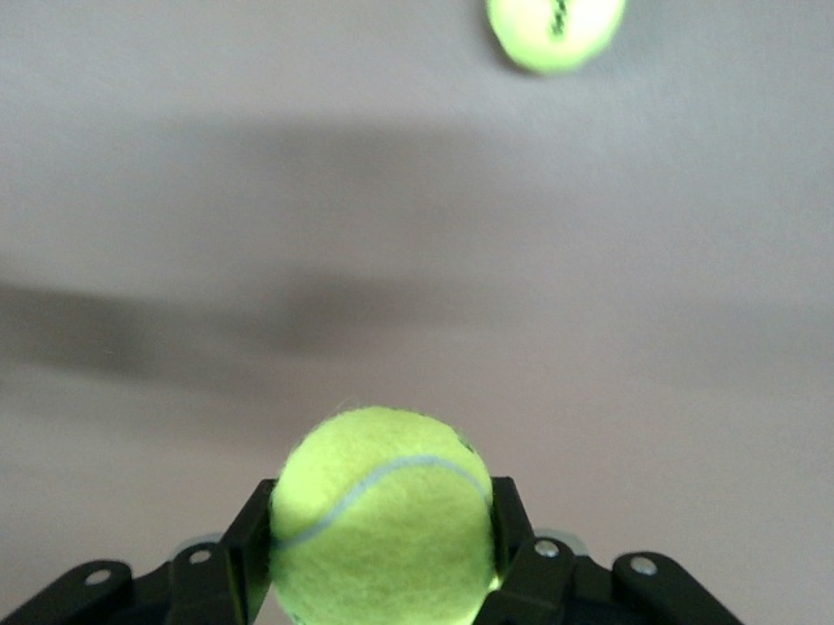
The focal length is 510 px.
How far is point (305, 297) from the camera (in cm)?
37.3
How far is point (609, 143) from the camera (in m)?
0.313
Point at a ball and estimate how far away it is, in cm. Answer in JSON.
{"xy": [381, 504], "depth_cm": 12.5}
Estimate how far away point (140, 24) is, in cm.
31.6
